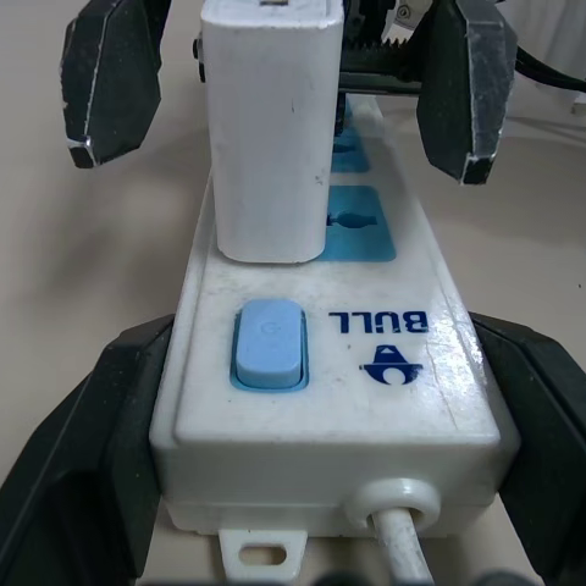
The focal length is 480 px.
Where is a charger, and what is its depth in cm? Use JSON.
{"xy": [272, 130], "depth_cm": 8.4}
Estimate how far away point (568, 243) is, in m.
0.170
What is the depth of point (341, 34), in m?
0.078
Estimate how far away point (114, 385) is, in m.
0.071
